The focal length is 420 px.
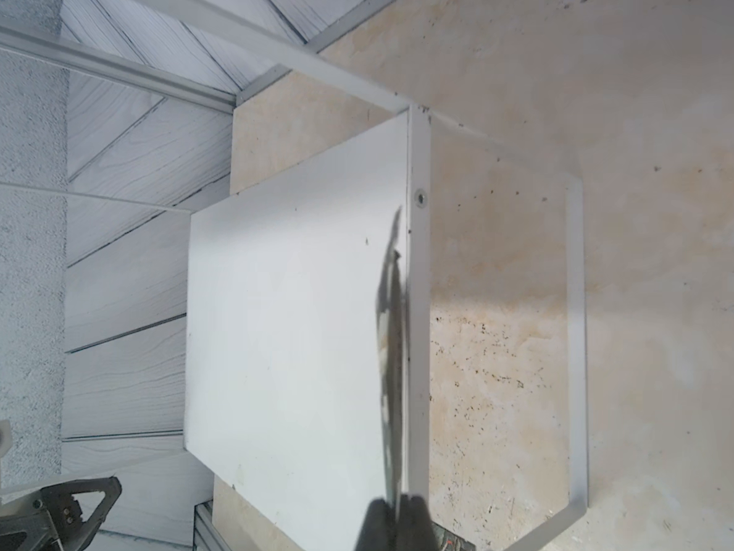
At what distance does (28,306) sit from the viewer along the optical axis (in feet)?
2.143

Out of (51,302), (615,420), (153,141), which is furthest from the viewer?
(153,141)

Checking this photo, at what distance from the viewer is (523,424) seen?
0.298m

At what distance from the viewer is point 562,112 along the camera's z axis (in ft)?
0.916

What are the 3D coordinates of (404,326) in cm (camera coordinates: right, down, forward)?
(1.4, 1.8, 15.2)

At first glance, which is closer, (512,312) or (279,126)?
(512,312)

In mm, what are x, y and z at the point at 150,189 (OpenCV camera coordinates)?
(-366, -137, 738)

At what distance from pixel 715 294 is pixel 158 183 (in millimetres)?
777

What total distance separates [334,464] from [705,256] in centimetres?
22.0

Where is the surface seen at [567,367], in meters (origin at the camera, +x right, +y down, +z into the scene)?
(0.137, 0.059, 0.273)

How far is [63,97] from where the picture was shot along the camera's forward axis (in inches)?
26.25

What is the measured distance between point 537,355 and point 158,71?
28.29 inches

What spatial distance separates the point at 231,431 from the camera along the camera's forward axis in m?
0.293

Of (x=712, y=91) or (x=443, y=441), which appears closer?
(x=712, y=91)

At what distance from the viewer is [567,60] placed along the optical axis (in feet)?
0.909

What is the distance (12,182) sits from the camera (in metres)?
0.636

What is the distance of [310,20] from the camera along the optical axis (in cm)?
53.1

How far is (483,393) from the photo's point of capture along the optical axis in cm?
32.7

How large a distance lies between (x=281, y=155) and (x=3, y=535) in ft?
1.564

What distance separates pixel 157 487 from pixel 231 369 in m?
0.613

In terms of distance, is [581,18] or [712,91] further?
[581,18]

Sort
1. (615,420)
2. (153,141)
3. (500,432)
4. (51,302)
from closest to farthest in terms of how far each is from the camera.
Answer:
1. (615,420)
2. (500,432)
3. (51,302)
4. (153,141)

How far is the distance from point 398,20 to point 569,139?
24.1cm
